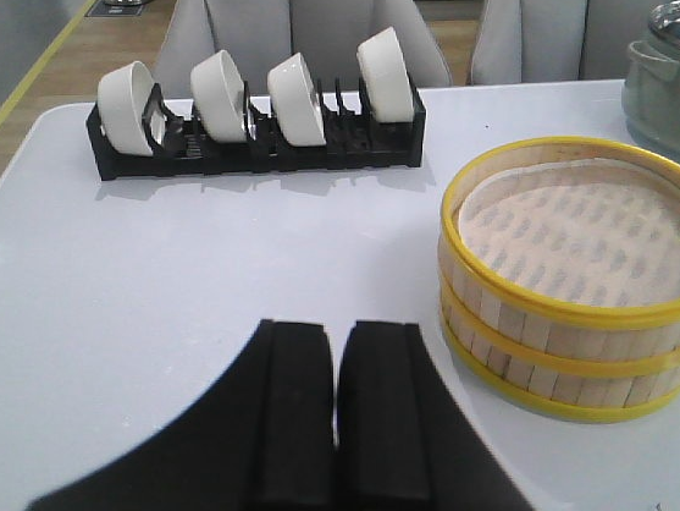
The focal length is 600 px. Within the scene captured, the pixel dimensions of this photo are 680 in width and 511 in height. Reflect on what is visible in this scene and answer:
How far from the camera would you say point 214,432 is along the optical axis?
0.263ft

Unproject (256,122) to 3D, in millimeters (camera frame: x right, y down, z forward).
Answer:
(-110, -175, 783)

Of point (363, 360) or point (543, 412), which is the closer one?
point (363, 360)

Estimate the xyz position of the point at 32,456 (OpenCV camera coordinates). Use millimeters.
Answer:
(-227, 148, 450)

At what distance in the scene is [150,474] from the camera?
0.233ft

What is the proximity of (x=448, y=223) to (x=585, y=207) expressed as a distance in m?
0.15

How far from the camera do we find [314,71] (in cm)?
102.6

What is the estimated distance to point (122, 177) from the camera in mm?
737

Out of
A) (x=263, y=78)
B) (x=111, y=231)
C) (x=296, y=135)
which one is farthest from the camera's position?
(x=263, y=78)

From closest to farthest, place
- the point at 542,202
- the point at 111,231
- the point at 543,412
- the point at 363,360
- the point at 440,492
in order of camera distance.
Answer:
the point at 440,492 < the point at 363,360 < the point at 543,412 < the point at 542,202 < the point at 111,231

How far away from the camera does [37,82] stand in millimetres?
2802

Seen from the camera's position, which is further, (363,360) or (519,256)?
(519,256)

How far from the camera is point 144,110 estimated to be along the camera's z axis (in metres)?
0.72

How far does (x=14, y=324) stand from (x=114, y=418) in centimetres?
15.6

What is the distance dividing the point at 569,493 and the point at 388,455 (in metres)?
0.41

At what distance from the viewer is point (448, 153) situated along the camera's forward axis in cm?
78.6

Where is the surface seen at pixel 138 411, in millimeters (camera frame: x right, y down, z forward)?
(-159, 122, 480)

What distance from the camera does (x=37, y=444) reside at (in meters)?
0.46

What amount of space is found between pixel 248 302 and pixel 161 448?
502mm

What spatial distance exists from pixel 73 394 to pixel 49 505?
18.71 inches

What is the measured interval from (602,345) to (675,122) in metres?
0.45

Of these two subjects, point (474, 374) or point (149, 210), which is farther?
point (149, 210)

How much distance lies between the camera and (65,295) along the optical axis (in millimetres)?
580
